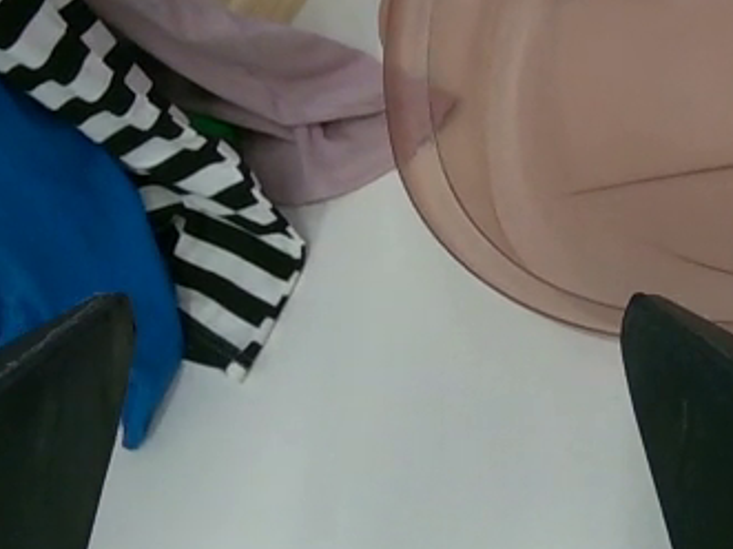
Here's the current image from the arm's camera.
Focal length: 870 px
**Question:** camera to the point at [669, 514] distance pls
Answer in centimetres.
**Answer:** It's 12.7 centimetres away.

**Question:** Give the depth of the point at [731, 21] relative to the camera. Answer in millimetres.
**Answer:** Close to 509 millimetres.

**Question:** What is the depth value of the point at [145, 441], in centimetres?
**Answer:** Close to 63.0 centimetres.

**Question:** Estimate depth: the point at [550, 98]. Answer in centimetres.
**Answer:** Somewhere near 55.7 centimetres.

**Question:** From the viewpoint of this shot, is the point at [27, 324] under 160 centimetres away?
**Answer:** Yep.

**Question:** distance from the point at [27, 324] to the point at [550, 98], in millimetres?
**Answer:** They're about 415 millimetres apart.

